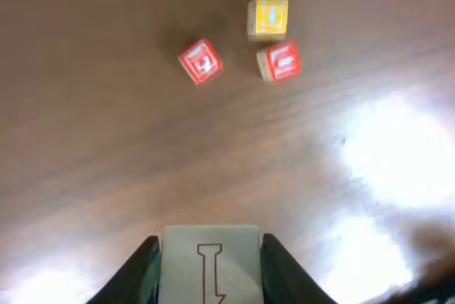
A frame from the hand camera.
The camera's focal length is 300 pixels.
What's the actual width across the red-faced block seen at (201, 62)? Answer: Approx. 1.2 in
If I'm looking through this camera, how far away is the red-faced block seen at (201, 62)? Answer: Approx. 10.8 in
